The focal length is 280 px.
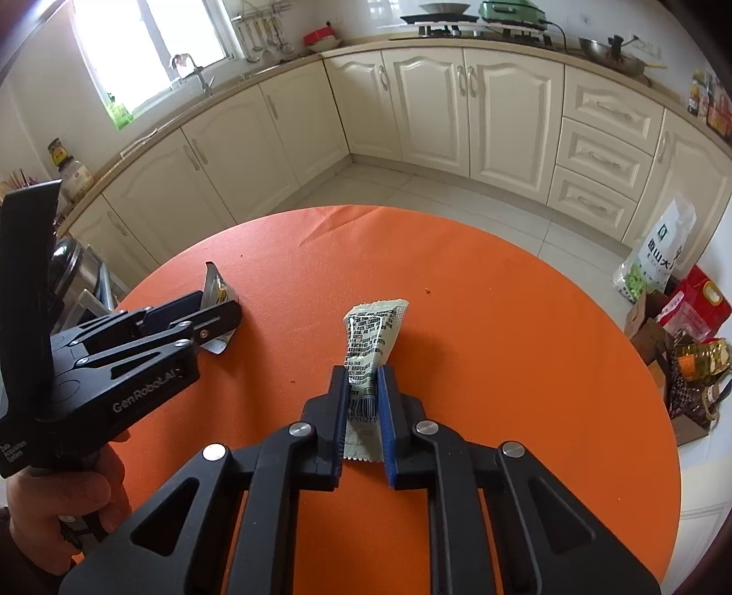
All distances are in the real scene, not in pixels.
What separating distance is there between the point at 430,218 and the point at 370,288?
0.232 ft

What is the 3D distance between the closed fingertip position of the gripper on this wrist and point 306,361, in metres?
0.034

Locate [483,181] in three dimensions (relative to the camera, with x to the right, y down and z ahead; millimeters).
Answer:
(589, -564, 1157)

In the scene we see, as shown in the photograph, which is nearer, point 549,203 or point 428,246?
point 428,246

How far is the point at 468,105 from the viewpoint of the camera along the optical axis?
89.3 cm

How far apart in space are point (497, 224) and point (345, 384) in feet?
3.993

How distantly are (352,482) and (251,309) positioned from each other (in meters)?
0.123

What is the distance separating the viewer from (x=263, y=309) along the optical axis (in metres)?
0.175

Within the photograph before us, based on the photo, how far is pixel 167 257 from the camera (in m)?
1.061

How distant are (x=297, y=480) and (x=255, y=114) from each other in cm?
141.3

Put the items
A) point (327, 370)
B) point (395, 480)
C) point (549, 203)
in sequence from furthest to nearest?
1. point (549, 203)
2. point (327, 370)
3. point (395, 480)

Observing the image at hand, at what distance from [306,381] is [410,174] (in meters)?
1.524

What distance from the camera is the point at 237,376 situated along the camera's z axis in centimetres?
15.0

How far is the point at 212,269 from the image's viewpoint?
174mm

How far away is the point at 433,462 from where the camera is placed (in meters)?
0.066

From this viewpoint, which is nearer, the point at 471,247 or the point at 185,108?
the point at 471,247

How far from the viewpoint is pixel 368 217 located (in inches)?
7.99

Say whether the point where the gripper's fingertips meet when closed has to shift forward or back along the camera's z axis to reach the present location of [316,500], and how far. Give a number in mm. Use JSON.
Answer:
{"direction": "back", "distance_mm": 26}

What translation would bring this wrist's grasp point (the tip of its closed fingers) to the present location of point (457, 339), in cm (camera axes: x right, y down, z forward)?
(4.8, -1.7, 0.6)

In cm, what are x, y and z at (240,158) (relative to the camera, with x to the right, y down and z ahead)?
(-54.8, -66.4, 110.8)

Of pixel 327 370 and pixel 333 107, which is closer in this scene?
pixel 327 370

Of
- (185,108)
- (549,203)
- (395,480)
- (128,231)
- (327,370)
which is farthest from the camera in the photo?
(185,108)

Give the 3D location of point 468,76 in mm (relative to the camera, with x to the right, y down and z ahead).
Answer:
(426, -877, 779)

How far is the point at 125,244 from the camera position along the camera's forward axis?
2.840 ft

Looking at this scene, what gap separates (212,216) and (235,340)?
1229mm

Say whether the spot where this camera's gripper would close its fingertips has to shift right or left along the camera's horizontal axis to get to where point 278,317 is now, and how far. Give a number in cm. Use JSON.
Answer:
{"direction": "left", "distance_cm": 5.0}

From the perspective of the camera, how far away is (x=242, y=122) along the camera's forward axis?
3.326ft
